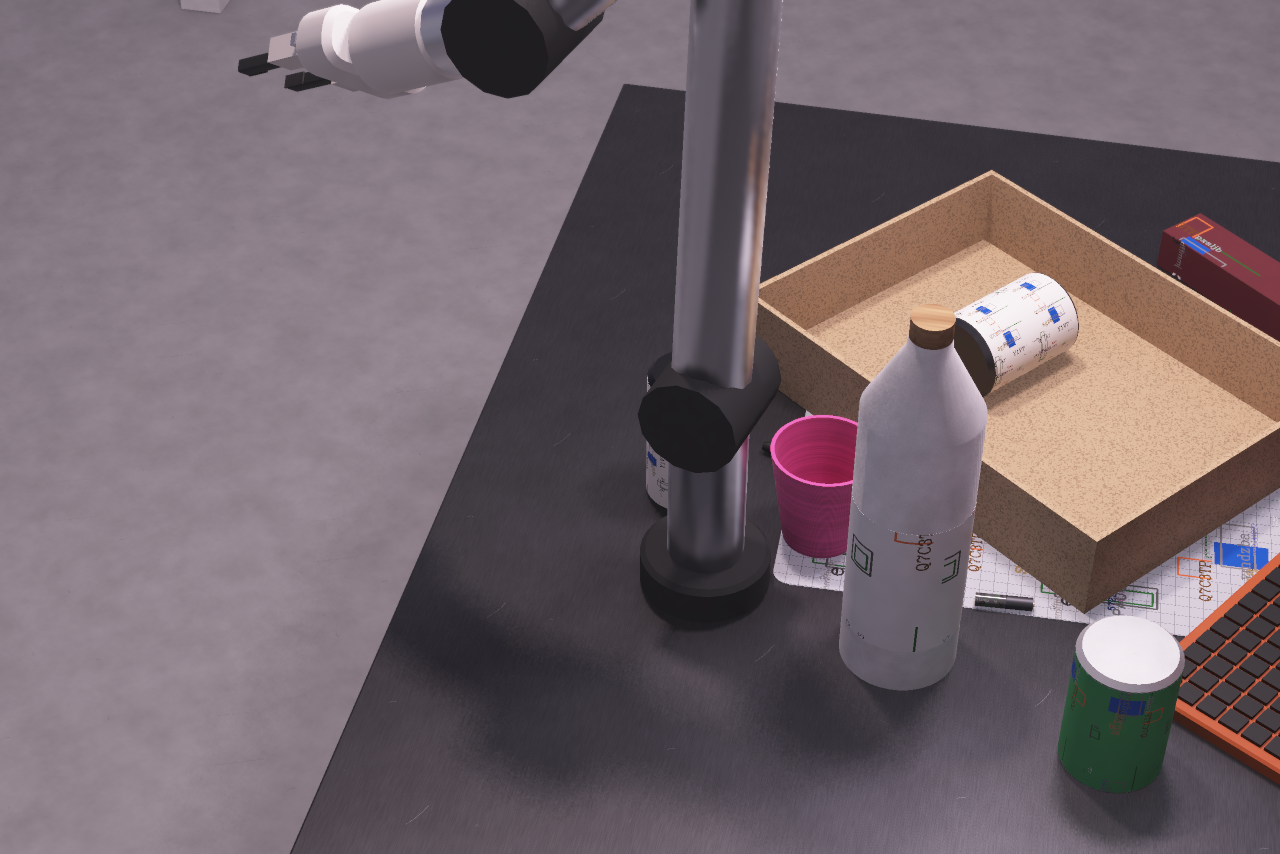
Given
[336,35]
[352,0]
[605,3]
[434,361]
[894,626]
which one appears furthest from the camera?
[352,0]

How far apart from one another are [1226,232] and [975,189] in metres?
0.23

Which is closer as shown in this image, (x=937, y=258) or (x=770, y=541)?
(x=770, y=541)

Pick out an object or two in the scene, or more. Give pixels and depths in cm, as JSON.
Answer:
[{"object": "bottle", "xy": [912, 510], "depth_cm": 157.0}, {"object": "can", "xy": [1120, 703], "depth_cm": 154.5}]

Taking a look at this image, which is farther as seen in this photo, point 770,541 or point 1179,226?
point 1179,226

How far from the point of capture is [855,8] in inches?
161.02

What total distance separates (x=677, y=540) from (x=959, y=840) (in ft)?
1.03

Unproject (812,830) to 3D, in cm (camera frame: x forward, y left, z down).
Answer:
(158.0, -11.9, 27.9)

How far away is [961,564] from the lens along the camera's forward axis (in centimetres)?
162.5

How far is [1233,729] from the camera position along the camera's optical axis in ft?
5.36

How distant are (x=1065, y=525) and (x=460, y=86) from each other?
234.3 cm

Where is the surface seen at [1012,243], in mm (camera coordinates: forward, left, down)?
(2091, -341, -168)

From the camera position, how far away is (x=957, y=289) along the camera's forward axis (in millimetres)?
2060

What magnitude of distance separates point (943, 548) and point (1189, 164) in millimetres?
786

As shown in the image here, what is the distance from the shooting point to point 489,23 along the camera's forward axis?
1.42 m

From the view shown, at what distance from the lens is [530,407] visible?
1.93 m

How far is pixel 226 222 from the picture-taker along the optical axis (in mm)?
3565

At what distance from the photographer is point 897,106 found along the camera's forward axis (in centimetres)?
383.6
